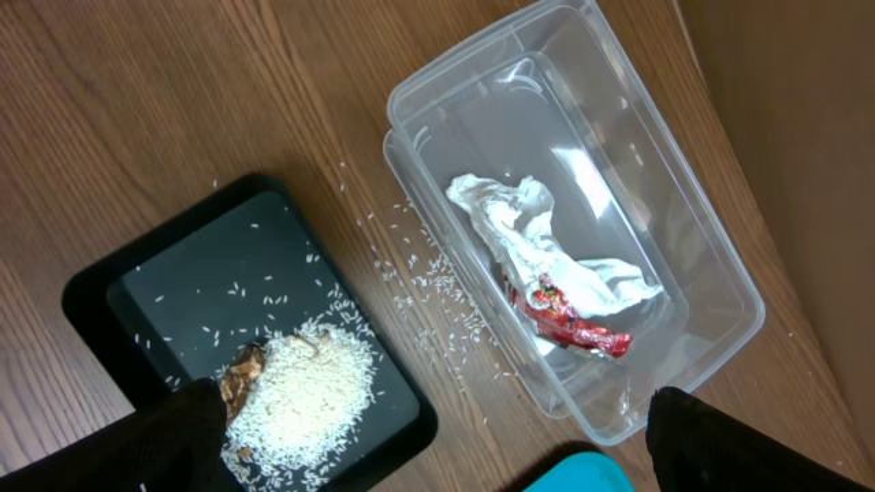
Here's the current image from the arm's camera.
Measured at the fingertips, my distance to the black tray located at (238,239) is 0.339 m.
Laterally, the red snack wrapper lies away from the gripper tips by 0.112 m right.
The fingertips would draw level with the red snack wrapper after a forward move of 0.259 m.
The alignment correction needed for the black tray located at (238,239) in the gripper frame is 0.174 m left and 0.090 m down.
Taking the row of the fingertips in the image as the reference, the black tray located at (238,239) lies above it.
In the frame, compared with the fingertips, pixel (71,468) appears lower.
